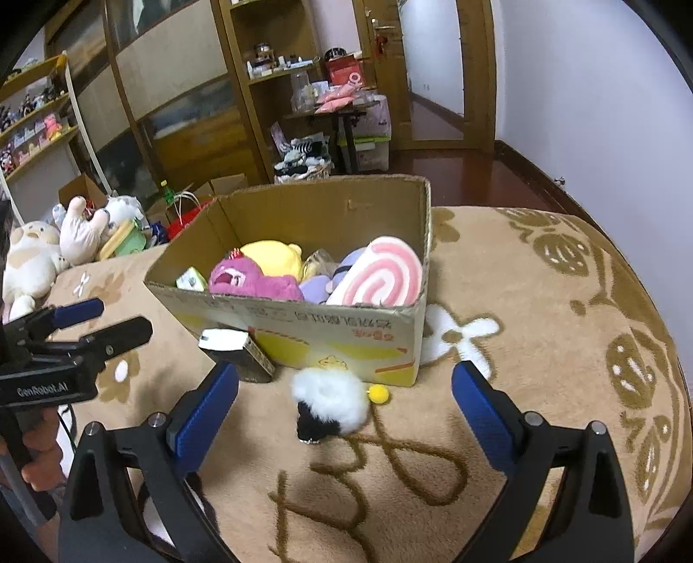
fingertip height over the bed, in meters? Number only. 0.094
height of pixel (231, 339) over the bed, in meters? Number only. 0.060
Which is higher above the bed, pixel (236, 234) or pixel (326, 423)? pixel (236, 234)
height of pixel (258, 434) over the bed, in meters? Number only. 0.000
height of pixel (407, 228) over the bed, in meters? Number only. 0.051
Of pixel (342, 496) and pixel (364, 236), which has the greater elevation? pixel (364, 236)
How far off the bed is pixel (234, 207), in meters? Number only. 0.086
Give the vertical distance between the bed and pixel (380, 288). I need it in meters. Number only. 0.080
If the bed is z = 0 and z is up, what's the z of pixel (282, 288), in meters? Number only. 0.069
